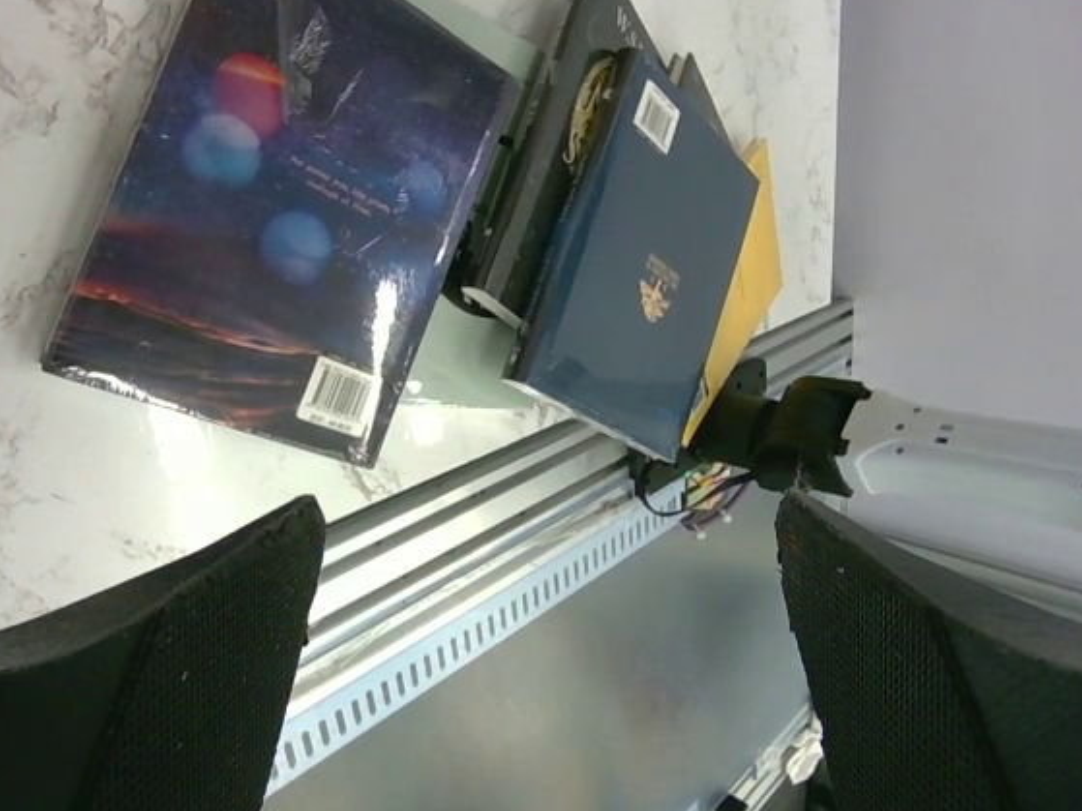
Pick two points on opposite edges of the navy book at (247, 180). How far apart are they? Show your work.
True size ~ 14.5 cm
Opposite edges: (134, 137), (447, 257)
Size in pixels = sqrt((447 - 134)**2 + (257 - 137)**2) = 335 px
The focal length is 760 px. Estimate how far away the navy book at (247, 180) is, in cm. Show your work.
Distance from the camera = focal length * true size / size in pixels = 760 * 14.5 / 335 = 32.9 cm
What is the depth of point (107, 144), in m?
0.313
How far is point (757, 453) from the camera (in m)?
0.600
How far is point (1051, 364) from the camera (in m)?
0.736
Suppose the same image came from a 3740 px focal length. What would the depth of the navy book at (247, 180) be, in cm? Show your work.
Distance from the camera = focal length * true size / size in pixels = 3740 * 14.5 / 335 = 161.9 cm
